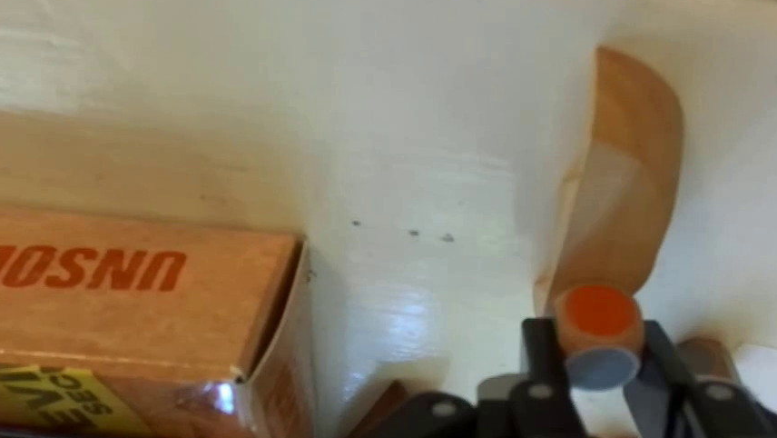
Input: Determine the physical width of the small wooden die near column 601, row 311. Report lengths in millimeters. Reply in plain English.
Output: 19 mm
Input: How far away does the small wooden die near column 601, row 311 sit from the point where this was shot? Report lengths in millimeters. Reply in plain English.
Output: Estimated at 151 mm.
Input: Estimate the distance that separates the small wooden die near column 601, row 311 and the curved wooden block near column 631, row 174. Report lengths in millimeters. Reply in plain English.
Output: Estimated: 32 mm.
